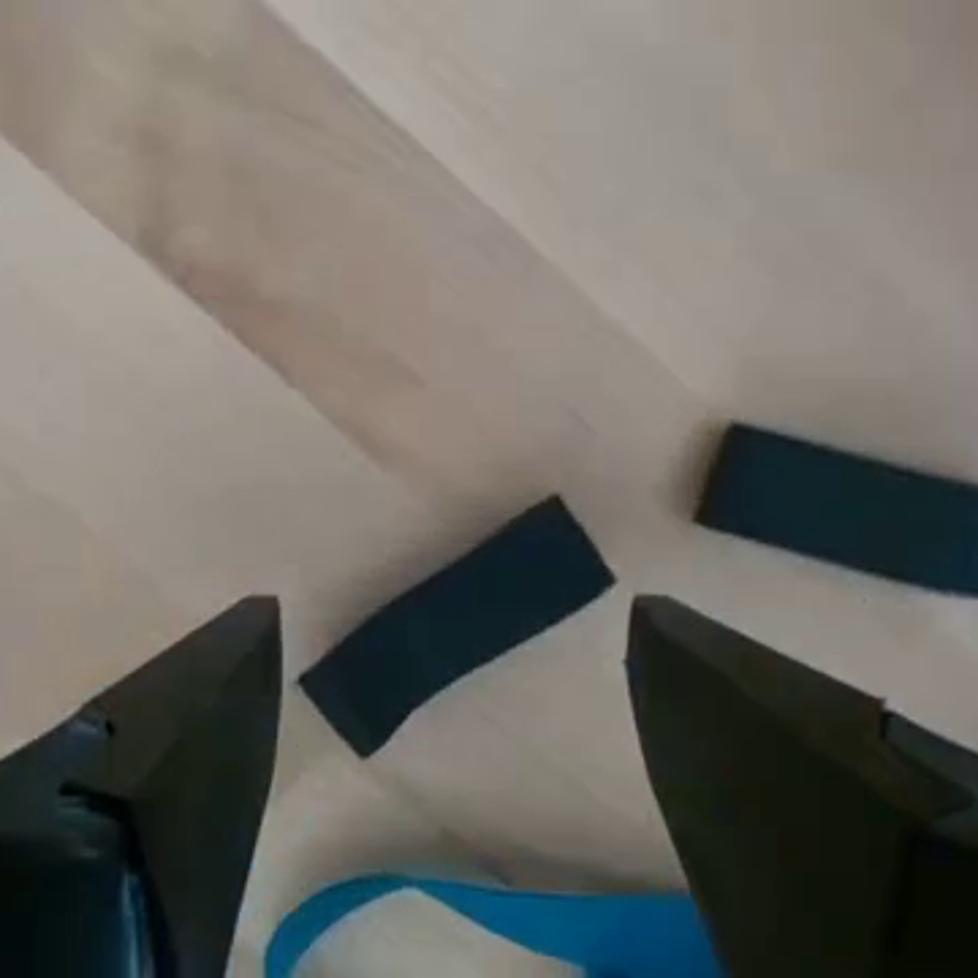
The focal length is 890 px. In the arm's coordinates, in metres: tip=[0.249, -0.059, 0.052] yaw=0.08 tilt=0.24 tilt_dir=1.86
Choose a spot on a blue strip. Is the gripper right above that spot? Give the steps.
Blue strip: pixel (631, 935)
Going straight down, the gripper lands at: (457, 552)
Error right in the image: about 0.035 m
Error up in the image: about -0.077 m
Image right, in the arm's axes = (cos(yaw), sin(yaw)) = (cos(0.08), sin(0.08)) = (0.997, 0.080)
Image up, in the arm's axes = (-sin(yaw), cos(yaw)) = (-0.080, 0.997)
Move = error right * image right + error up * image up = 0.035 * (0.997, 0.080) + (-0.077) * (-0.080, 0.997) = (0.041, -0.074) m
Goal = tip + move = (0.249, -0.059) + (0.041, -0.074) = (0.290, -0.133) m
Length of the move = sqrt(0.041^2 + (-0.074)^2) = 0.085 m
Lined up (within 0.02 m)? 0.085 >= 0.02, so no
